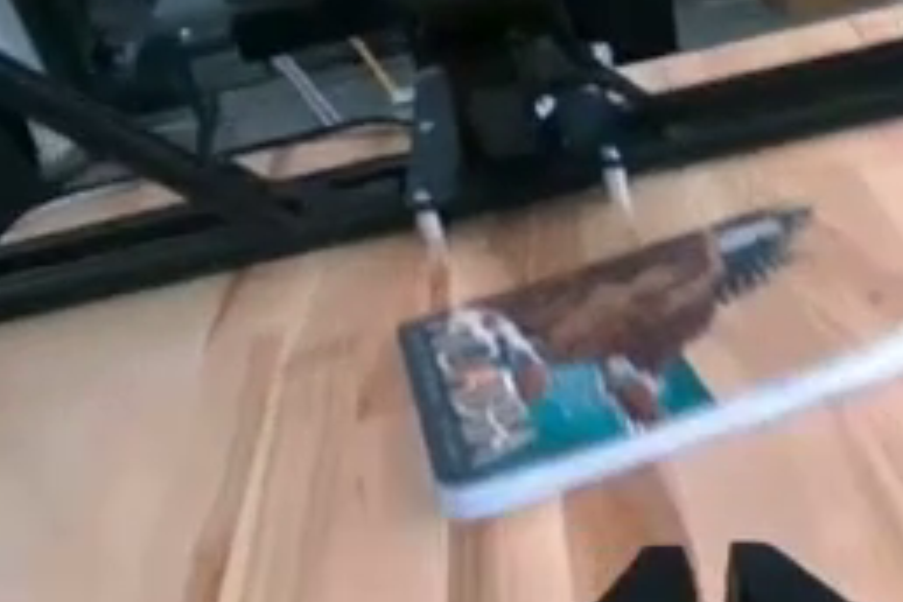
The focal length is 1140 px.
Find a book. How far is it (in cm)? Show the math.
Location: (747, 320)
Opposite edges: (421, 429), (902, 269)
Size in the image = √((902 - 421)² + (429 - 269)²) = 507 px
True size ≈ 21.4 cm
Distance from the camera = focal length × true size / size in the image = 1140 × 21.4 / 507 = 48.1 cm
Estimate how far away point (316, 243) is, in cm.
63.4
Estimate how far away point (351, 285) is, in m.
0.596
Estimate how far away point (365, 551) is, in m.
0.423
